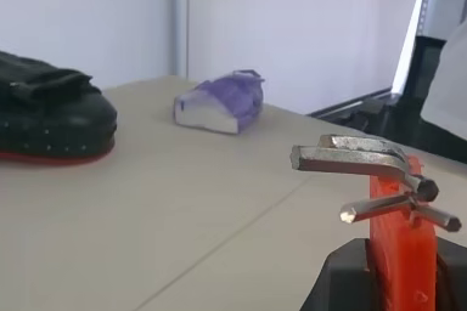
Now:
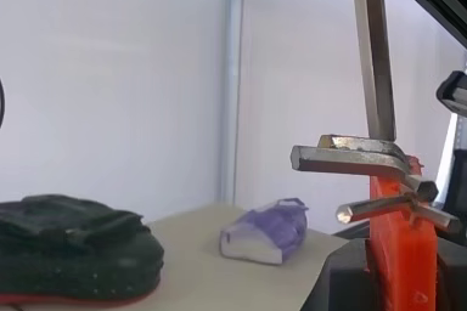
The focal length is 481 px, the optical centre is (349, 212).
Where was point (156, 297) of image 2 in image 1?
[109, 159]
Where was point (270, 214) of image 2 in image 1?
[225, 83]
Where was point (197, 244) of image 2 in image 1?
[150, 113]
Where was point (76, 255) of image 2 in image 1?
[23, 110]
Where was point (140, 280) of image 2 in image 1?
[94, 140]
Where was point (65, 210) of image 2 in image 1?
[5, 65]
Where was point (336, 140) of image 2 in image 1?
on the gripper
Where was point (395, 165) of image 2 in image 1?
on the gripper
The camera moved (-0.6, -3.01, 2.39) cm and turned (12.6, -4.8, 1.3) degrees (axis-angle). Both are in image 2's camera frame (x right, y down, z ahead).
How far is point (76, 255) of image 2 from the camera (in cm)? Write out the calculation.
In image 1: (23, 110)
Lens distortion: too large to triangulate
Estimated depth ≈ 47.7 cm
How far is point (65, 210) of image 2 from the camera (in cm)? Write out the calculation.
In image 1: (5, 65)
Lens distortion: too large to triangulate
Estimated depth ≈ 51.8 cm
